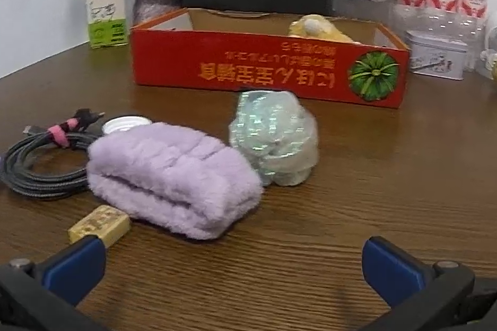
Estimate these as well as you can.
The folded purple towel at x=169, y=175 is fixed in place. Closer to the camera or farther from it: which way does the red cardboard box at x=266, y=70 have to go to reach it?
closer

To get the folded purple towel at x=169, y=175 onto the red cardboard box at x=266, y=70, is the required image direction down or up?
up

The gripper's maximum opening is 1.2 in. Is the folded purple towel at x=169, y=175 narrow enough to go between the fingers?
no

